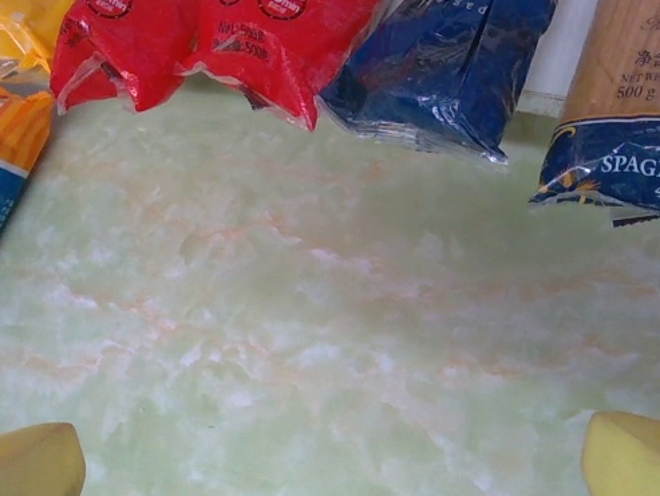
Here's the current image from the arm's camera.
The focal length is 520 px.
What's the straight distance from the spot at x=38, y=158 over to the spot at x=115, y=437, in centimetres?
21.1 centimetres
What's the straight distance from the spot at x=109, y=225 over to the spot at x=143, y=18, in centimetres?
14.0 centimetres
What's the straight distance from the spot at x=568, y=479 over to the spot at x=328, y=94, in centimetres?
19.7 centimetres
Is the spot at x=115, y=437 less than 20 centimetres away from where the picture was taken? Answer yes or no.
No
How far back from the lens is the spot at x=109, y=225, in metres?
0.334 metres
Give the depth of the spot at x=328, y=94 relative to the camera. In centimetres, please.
22.1 centimetres
